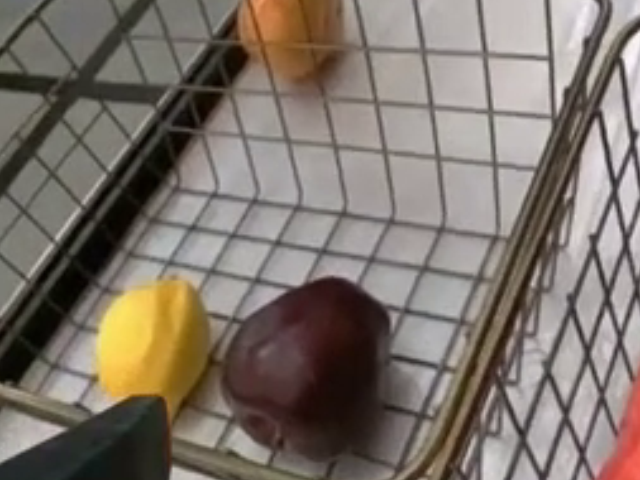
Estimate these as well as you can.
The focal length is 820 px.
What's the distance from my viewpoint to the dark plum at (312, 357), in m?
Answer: Its depth is about 0.320m.
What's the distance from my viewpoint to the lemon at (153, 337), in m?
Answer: Its depth is about 0.365m.
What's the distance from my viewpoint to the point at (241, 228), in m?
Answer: Its depth is about 0.471m.
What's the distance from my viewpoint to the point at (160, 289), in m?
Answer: Its depth is about 0.382m.
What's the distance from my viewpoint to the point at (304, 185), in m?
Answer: Its depth is about 0.477m.
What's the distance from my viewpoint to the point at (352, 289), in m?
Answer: Its depth is about 0.347m.
